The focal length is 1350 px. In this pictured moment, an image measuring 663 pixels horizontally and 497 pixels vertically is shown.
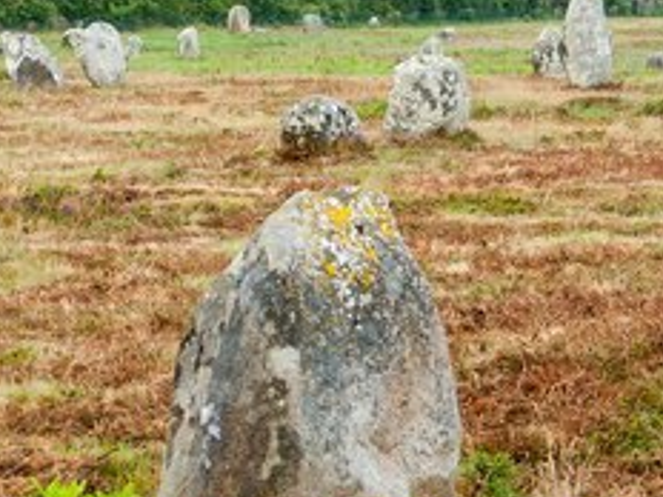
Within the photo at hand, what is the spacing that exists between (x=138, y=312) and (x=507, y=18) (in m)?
66.5

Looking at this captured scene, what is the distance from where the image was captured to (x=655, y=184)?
1841cm

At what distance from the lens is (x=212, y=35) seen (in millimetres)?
55257

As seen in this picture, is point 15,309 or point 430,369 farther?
point 15,309

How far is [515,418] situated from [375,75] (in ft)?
90.6

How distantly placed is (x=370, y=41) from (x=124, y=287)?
136 feet

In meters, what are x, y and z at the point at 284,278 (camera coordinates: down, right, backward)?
(0.14, -0.22, -6.29)

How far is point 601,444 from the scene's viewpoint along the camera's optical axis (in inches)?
319

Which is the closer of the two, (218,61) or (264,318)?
(264,318)

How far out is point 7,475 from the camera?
756 cm

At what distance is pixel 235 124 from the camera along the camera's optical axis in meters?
25.2

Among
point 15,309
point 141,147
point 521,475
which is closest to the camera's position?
point 521,475

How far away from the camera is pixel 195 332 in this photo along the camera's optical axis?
6539mm

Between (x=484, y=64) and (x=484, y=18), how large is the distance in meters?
33.4

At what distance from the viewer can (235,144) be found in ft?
73.3

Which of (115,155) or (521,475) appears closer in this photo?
(521,475)

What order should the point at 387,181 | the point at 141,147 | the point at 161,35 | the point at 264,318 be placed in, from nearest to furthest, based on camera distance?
the point at 264,318
the point at 387,181
the point at 141,147
the point at 161,35

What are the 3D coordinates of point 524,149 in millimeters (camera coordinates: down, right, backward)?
(-1593, 3094, -22036)

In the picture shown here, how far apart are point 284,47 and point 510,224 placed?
34.2 meters

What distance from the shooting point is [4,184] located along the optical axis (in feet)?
59.6

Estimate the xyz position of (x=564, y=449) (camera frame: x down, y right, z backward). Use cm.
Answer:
(114, 132, -781)

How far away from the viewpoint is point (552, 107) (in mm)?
27855

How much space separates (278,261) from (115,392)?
3.33 metres
